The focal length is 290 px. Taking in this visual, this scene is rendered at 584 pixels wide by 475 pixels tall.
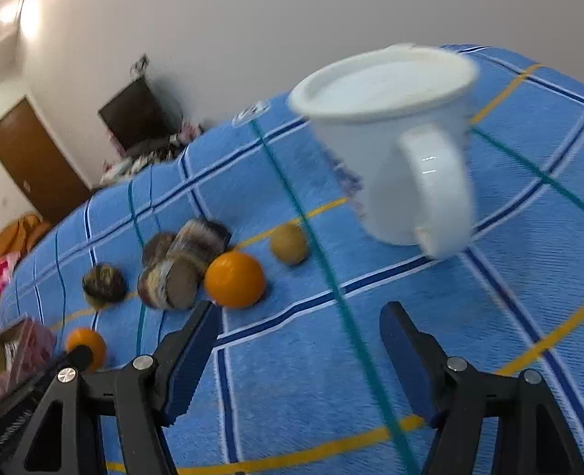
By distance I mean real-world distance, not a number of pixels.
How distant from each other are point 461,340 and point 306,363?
7.8 centimetres

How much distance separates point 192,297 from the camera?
0.638 feet

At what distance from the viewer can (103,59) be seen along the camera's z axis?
1.417 metres

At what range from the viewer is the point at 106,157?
256.8 cm

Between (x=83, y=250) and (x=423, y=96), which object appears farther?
(x=83, y=250)

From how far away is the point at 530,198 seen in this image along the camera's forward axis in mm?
129

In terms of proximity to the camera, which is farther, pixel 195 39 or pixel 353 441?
pixel 195 39

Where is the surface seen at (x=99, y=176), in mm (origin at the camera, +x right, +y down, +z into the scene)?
(-2577, -792, 3098)

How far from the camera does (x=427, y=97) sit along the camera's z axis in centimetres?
9.1

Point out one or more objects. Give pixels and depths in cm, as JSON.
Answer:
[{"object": "white printed mug", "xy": [392, 143], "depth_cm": 10.7}]

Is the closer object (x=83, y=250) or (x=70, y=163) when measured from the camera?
(x=83, y=250)

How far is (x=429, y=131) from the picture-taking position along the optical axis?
0.098 metres

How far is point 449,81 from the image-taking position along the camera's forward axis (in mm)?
97

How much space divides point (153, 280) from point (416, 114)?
0.608 ft

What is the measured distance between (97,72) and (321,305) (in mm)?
2458

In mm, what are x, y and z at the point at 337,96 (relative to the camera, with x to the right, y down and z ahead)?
(22, -70, 128)

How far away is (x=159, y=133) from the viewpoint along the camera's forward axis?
158.3 cm

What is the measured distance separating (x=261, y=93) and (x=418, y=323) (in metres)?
1.332
